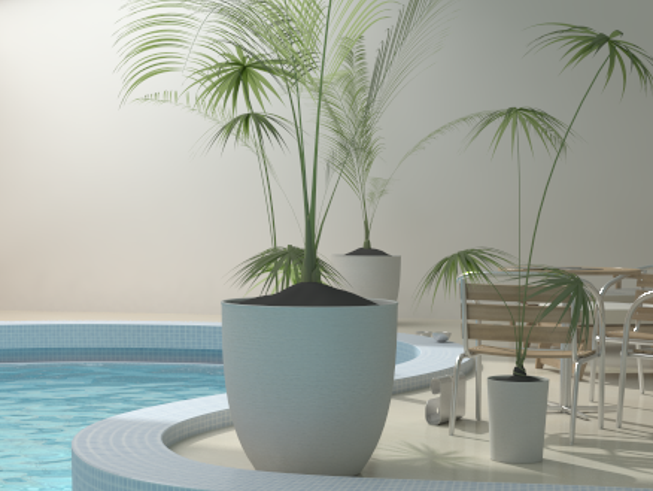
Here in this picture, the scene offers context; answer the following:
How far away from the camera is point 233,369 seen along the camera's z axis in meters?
4.77

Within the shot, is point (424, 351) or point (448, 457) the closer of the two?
point (448, 457)

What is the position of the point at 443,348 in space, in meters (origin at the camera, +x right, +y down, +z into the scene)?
(0.81, 0.71, 9.15)

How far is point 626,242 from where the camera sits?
41.9 ft

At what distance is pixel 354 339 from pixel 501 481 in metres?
0.77

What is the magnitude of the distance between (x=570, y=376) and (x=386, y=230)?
22.2ft

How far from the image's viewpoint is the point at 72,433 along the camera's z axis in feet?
24.4

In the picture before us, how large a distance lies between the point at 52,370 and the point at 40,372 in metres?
0.13

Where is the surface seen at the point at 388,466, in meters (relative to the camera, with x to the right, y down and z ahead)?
(0.24, 0.85, 5.07)

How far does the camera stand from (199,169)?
13.6 metres

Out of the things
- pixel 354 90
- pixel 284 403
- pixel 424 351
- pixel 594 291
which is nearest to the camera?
pixel 284 403

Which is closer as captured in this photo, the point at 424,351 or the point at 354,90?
the point at 424,351

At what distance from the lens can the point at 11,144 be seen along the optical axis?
1402 cm

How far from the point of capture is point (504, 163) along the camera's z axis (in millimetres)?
13009

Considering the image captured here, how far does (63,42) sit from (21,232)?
6.57 ft

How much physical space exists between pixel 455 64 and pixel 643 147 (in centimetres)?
198

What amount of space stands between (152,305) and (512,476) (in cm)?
922

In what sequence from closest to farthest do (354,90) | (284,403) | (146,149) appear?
(284,403) < (354,90) < (146,149)

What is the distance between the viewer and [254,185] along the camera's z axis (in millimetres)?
13506

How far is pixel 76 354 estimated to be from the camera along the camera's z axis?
11.3m

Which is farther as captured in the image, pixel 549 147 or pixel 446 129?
pixel 549 147

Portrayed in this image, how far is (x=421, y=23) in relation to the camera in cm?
1315

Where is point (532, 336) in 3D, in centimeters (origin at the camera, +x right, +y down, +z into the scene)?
(91, 40, 580)
